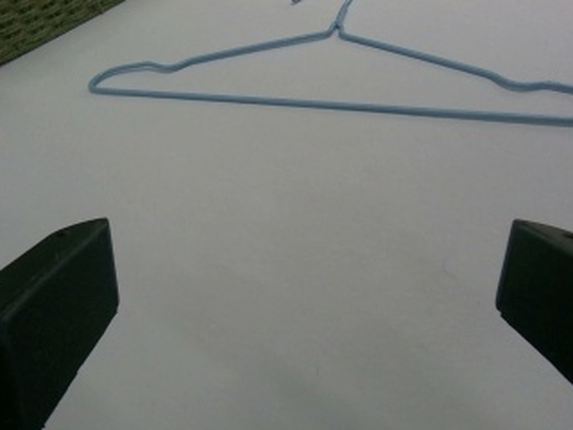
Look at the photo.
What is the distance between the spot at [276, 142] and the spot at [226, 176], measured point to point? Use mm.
44
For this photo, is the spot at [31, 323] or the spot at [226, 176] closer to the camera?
spot at [31, 323]
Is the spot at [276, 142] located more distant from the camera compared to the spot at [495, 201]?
Yes.
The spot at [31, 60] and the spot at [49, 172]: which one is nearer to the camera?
spot at [49, 172]
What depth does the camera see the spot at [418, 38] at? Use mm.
332
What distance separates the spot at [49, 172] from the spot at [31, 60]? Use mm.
178
